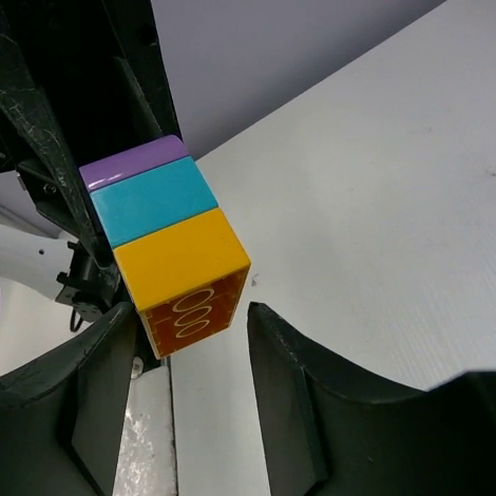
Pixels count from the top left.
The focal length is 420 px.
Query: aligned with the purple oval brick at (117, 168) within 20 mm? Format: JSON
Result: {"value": false}
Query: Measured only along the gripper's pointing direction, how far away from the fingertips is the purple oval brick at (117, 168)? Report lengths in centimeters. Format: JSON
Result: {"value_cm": 1.7}
